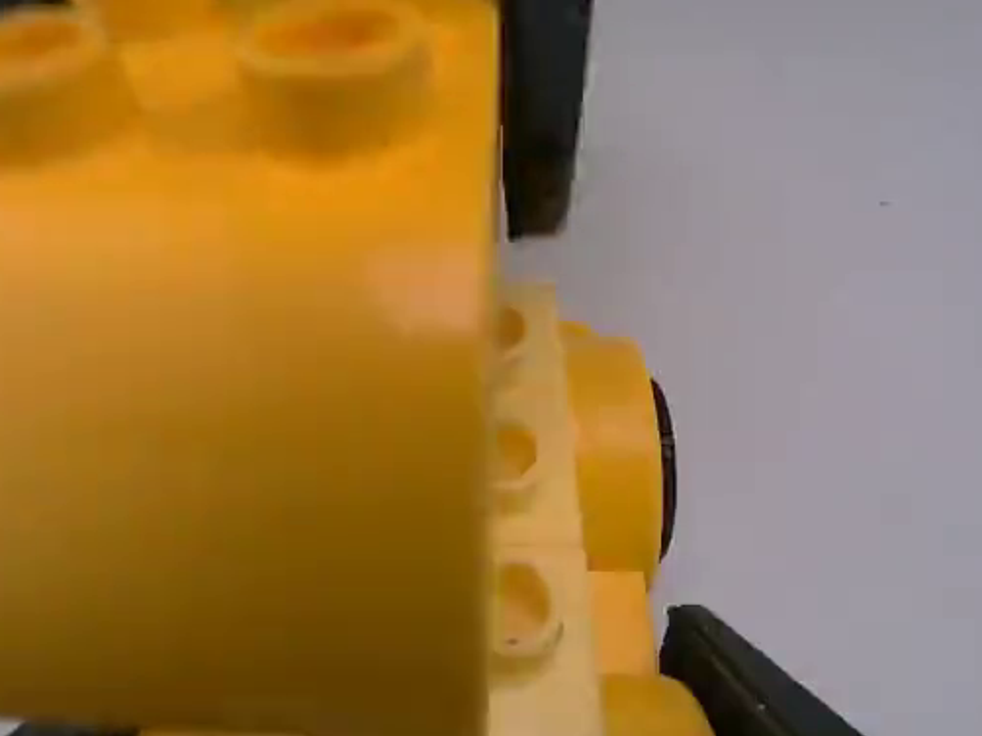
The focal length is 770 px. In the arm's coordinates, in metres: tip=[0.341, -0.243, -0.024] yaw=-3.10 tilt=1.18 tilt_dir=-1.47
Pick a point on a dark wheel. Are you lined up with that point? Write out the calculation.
Dark wheel: at (666, 466)
Where the gripper would land if it went straight down: (431, 652)
Offset right in the image ≈ 0.031 m
Offset up in the image ≈ 0.017 m
Image right, in the arm's axes = (cos(yaw), sin(yaw)) = (cos(-3.10), sin(-3.10)) = (-0.999, -0.042)
Image up, in the arm's axes = (-sin(yaw), cos(yaw)) = (0.042, -0.999)
Move = offset right × image right + offset up × image up = 0.031 × (-0.999, -0.042) + 0.017 × (0.042, -0.999) = (-0.030, -0.018) m
New position = tip + move = (0.341, -0.243) + (-0.030, -0.018) = (0.311, -0.261) m
Length of the move = √((-0.030)² + (-0.018)²) = 0.035 m
Lined up (within 0.02 m)? 0.035 ≥ 0.02, so no
